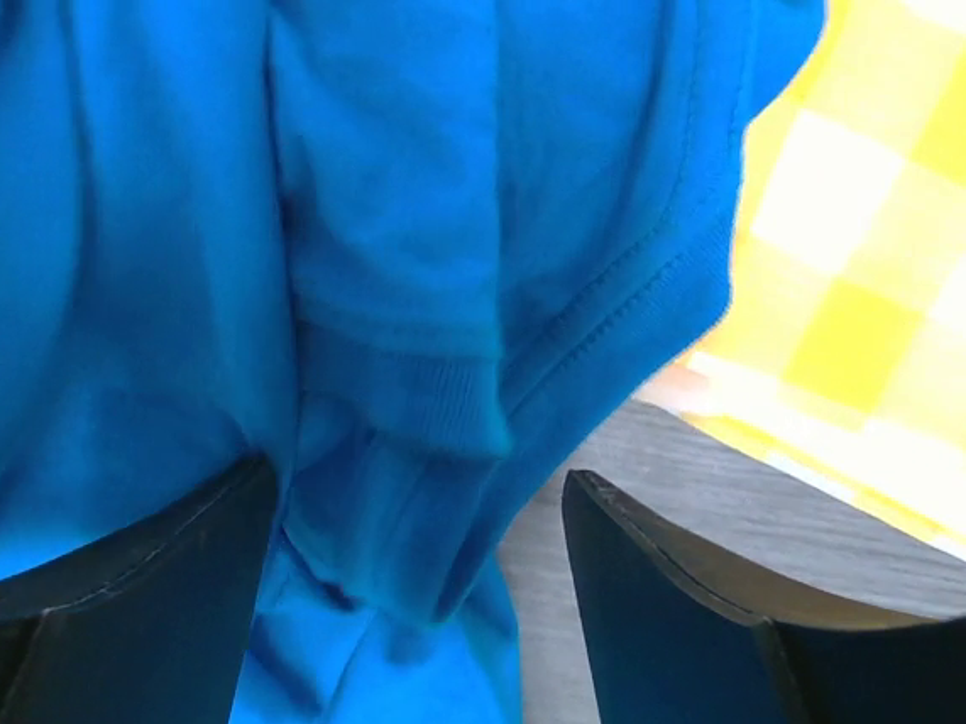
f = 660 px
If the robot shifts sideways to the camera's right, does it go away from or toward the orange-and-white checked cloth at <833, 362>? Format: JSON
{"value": "toward"}
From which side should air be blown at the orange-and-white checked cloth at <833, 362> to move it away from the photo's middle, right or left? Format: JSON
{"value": "left"}
